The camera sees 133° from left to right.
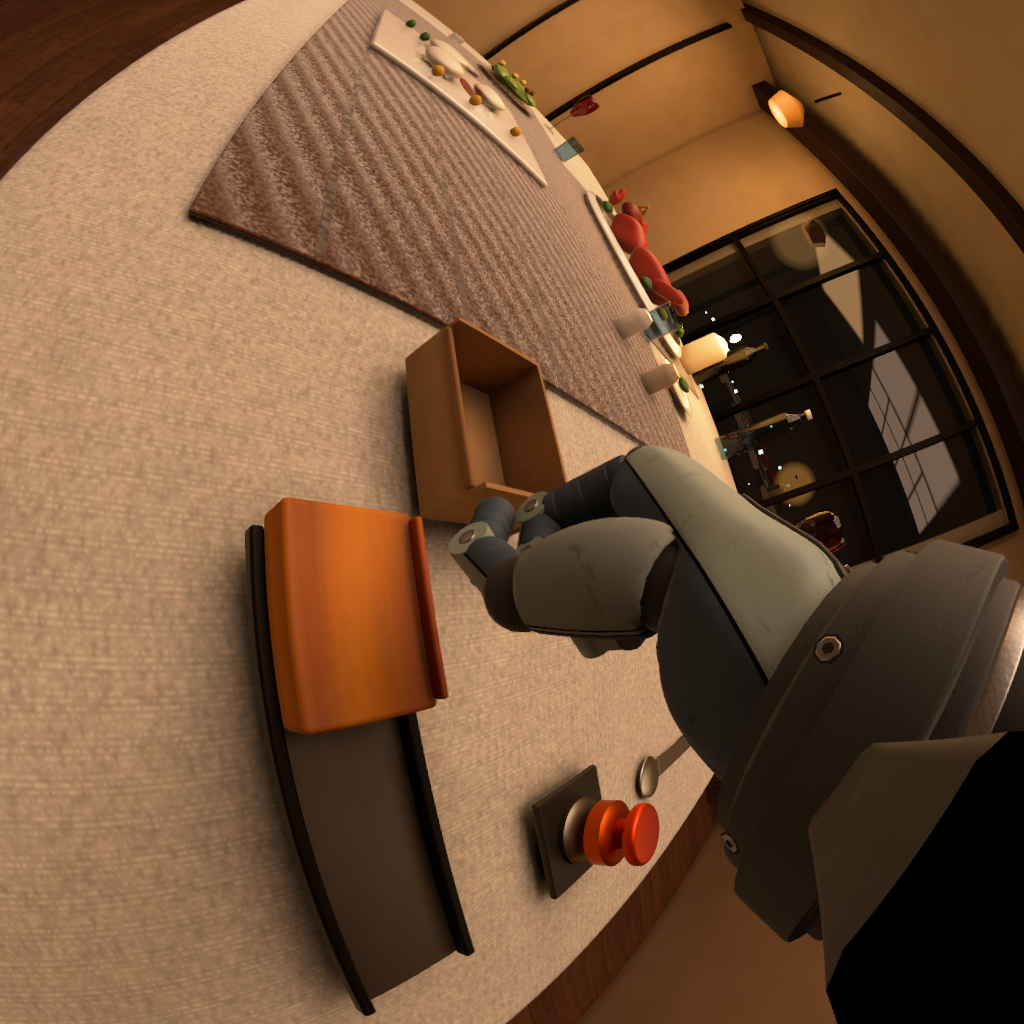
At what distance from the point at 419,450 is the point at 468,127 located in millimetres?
822

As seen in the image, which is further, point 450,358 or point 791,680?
point 450,358

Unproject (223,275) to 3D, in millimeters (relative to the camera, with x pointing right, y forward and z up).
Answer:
(-176, 202, 144)

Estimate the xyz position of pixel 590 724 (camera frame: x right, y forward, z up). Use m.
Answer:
(0.069, 0.355, -0.188)

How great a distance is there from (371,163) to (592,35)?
4170 mm

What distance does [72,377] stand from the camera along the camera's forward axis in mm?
123

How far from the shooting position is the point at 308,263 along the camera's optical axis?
26.1 centimetres

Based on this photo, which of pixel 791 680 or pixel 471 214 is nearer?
pixel 791 680

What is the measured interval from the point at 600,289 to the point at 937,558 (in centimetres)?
98.7

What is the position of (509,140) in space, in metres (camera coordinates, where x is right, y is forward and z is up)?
(-0.006, 0.778, 0.870)

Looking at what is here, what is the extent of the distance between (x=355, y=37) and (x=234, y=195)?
69.3 centimetres

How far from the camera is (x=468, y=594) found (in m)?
0.293

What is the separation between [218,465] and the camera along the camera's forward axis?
18.1 cm

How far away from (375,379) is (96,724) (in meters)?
0.261

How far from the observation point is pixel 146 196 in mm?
158

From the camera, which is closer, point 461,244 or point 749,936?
point 461,244

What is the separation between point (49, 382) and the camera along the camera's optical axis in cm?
11.3

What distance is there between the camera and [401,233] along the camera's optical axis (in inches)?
13.74

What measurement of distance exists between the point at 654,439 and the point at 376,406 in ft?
1.997

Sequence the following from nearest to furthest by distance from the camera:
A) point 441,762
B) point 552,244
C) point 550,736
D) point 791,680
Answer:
point 791,680, point 441,762, point 550,736, point 552,244

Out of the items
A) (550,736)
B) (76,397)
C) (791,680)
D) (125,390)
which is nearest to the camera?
(791,680)

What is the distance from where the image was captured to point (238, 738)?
14.9 centimetres

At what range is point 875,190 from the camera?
6.195 feet
